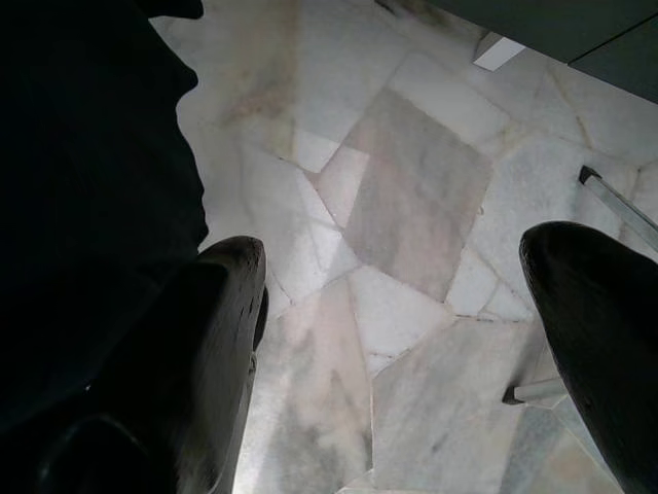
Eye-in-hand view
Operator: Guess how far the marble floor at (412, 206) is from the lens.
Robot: 65.8 cm
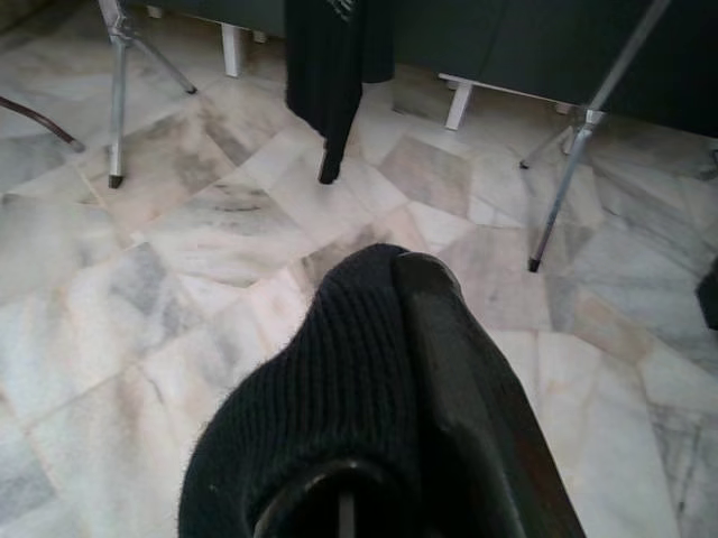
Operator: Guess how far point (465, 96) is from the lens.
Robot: 129.0 cm
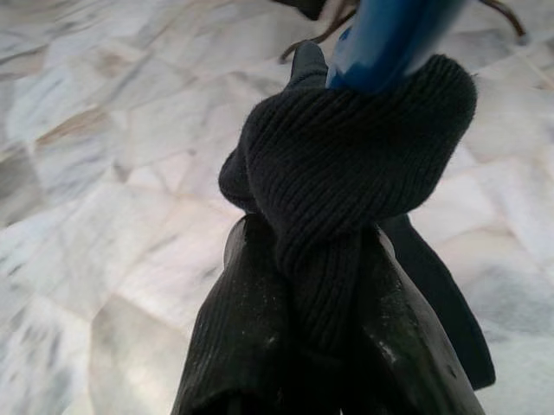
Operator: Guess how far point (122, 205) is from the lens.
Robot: 97.8 cm
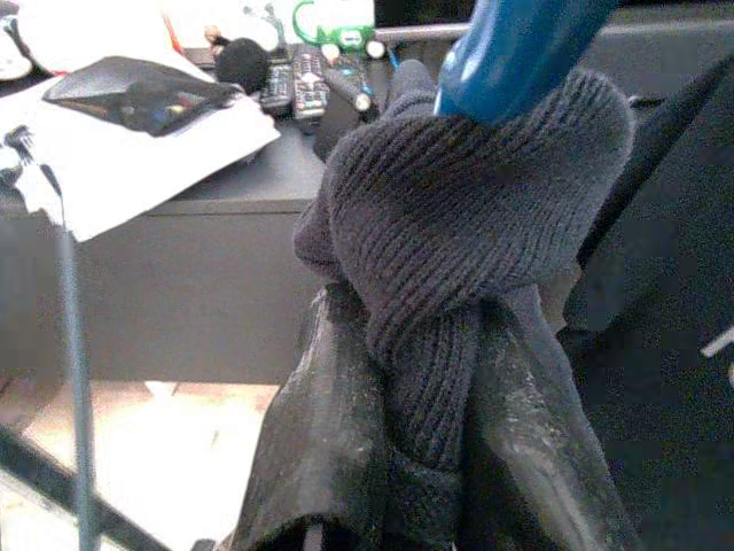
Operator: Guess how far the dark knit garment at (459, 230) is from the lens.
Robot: 6.0 cm
